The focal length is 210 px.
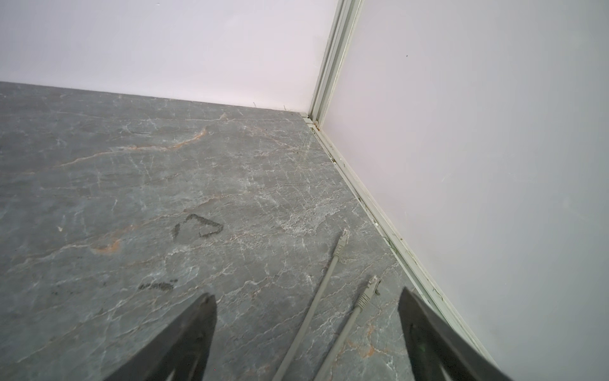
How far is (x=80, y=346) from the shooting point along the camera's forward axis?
0.489ft

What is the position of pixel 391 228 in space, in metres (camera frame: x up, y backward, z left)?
(-0.078, -0.391, -0.154)

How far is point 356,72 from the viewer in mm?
456

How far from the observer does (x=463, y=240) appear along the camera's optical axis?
291 mm

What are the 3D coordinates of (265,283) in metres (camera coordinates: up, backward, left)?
(-0.095, -0.215, 0.043)

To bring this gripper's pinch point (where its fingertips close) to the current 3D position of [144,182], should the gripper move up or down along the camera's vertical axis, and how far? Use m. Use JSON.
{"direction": "up", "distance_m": 0.051}

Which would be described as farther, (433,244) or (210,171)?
(433,244)

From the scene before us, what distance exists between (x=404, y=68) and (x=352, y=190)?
0.688ft

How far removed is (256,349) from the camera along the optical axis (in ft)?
0.575

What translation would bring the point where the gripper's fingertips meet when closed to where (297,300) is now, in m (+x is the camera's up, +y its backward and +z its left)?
(-0.059, -0.118, 0.009)

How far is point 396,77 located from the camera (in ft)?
1.218

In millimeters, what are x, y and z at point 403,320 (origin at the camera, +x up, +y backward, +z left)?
(-56, -93, -42)

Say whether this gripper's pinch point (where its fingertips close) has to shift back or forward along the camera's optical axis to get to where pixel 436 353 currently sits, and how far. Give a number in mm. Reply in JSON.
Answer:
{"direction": "back", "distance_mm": 24}

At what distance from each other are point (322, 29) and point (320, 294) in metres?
0.494

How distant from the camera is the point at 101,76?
1.223 ft

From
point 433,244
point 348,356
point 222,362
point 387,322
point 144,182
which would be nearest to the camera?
point 222,362

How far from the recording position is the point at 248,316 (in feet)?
0.624

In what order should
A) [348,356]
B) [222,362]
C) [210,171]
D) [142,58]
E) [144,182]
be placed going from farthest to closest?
[142,58]
[210,171]
[144,182]
[348,356]
[222,362]

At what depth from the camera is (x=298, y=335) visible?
0.190m

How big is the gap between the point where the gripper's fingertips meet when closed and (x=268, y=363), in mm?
118

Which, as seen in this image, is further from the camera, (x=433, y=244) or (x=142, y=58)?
(x=142, y=58)

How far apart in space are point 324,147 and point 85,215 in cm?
37.1

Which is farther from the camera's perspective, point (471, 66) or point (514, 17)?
point (471, 66)

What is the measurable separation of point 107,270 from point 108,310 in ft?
0.111

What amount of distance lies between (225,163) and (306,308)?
220 mm

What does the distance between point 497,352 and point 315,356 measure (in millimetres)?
246

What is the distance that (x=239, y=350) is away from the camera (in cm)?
17.2
